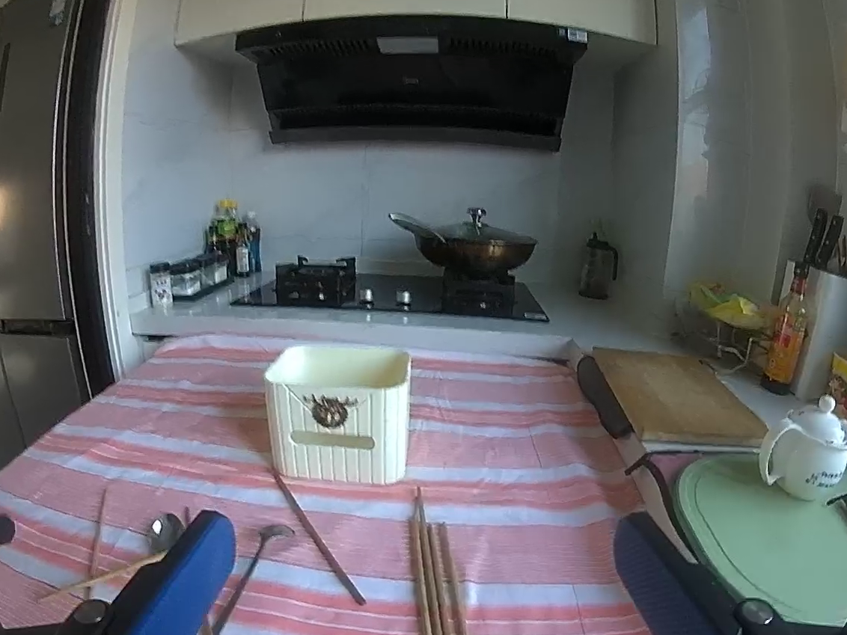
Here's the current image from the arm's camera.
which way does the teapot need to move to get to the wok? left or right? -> Left
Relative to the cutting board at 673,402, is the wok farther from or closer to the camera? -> Farther
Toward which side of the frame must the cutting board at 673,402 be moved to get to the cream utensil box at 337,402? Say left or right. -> Left
